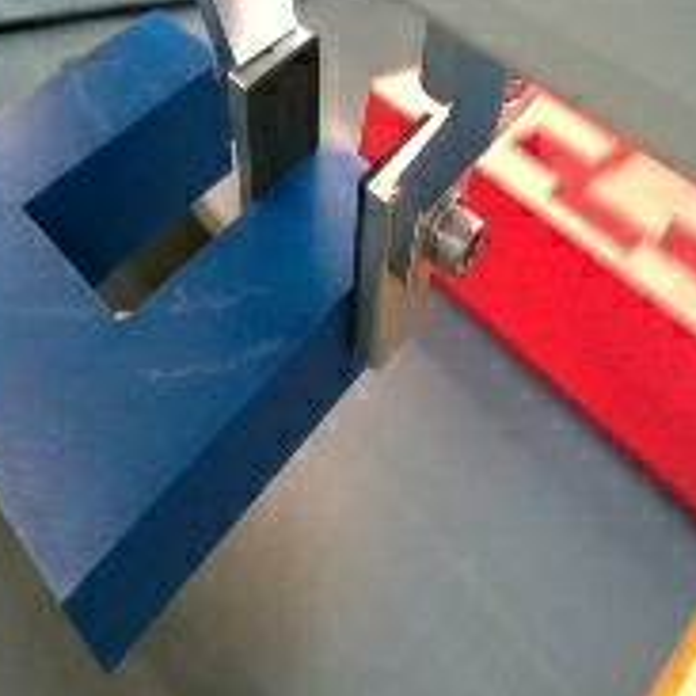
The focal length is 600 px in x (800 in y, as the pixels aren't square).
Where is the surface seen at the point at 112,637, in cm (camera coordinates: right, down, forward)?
(-4.9, 4.5, 11.7)

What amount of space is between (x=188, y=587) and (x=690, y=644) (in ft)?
0.525

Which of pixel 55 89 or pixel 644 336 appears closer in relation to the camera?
pixel 55 89

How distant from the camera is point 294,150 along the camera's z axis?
162mm

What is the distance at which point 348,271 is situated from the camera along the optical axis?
5.64 inches

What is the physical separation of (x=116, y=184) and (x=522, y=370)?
193 mm

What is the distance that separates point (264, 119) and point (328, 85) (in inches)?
11.58

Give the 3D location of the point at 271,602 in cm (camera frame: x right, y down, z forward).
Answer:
(-2.4, 6.1, 18.5)

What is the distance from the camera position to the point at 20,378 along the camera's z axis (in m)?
0.121

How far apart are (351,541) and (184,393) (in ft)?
0.330

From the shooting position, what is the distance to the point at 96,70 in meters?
0.177

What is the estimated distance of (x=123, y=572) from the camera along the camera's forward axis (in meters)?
0.111

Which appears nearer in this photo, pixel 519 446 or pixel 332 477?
pixel 332 477

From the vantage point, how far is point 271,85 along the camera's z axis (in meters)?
0.148

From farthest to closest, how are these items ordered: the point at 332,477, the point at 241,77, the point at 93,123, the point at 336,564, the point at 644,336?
the point at 644,336 > the point at 332,477 > the point at 336,564 > the point at 93,123 > the point at 241,77

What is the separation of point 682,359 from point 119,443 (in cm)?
21.2

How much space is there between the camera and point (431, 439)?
244mm

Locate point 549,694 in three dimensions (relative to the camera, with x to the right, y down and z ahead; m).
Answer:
(0.064, 0.083, 0.189)

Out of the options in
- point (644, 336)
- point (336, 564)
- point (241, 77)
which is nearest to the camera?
point (241, 77)

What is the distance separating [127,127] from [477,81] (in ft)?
0.330

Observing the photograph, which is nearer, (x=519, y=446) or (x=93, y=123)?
(x=93, y=123)

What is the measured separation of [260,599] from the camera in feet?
0.604

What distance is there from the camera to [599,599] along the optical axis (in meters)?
0.216
